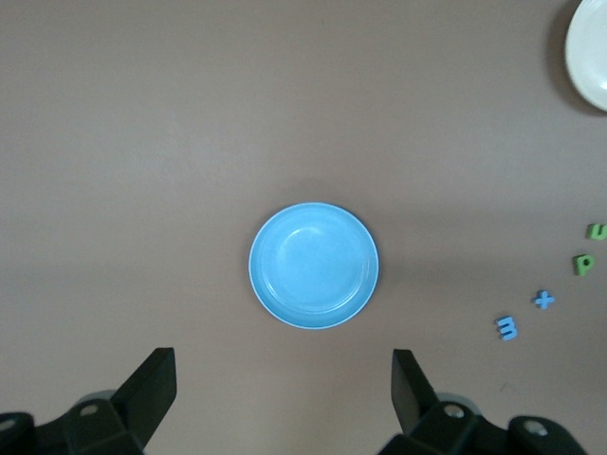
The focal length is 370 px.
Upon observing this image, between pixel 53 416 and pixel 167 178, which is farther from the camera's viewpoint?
pixel 53 416

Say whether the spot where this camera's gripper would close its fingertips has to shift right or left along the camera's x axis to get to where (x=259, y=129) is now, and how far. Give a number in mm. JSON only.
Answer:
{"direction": "left", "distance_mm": 62}

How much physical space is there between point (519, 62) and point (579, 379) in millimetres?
528

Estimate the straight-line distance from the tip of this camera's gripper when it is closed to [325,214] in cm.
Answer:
41.8

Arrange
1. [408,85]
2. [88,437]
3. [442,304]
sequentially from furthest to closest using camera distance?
[442,304]
[408,85]
[88,437]

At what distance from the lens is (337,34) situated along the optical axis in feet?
1.788

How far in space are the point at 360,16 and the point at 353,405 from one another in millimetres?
622

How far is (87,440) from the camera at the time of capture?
9.0 cm

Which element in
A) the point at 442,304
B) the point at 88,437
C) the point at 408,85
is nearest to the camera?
the point at 88,437

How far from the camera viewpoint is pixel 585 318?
600 millimetres

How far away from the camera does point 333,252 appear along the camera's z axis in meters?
0.586

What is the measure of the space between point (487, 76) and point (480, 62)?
0.077ft

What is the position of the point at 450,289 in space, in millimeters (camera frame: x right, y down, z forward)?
(235, 94, 595)

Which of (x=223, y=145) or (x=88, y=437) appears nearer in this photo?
(x=88, y=437)

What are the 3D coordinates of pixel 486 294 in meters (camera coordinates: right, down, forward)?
(0.292, 0.102, 0.596)

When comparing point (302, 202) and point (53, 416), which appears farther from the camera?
point (53, 416)

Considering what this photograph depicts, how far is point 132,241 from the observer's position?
23.30 inches

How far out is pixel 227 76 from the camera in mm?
555

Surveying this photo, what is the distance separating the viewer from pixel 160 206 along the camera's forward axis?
583 mm

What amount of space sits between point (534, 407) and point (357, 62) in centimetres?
64.2

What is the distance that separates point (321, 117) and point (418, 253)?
0.263 meters

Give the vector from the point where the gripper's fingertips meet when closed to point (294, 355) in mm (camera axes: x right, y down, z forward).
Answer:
(-10, 146, 451)

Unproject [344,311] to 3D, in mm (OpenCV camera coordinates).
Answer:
(61, 127, 584)

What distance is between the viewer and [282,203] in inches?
22.86

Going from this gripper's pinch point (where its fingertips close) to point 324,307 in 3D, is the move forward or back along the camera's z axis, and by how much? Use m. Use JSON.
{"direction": "forward", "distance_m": 0.430}

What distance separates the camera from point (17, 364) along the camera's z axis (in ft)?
2.046

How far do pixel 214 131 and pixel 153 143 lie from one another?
0.099 metres
